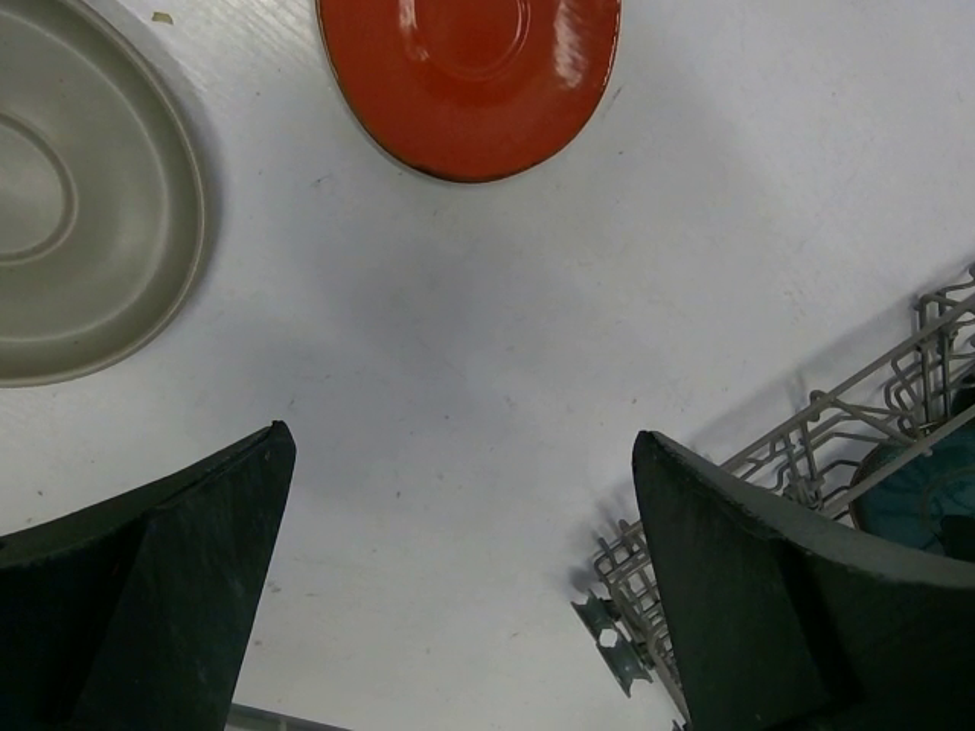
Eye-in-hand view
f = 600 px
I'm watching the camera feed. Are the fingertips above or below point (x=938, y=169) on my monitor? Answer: below
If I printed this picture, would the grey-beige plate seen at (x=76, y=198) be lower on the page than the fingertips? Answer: no
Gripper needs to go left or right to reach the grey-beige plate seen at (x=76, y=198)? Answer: left
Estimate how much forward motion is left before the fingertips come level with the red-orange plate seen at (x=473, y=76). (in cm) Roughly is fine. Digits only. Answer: 16
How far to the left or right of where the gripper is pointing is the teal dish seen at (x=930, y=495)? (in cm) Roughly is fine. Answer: right by 28
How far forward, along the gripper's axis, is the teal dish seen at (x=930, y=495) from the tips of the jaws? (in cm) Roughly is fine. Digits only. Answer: 10
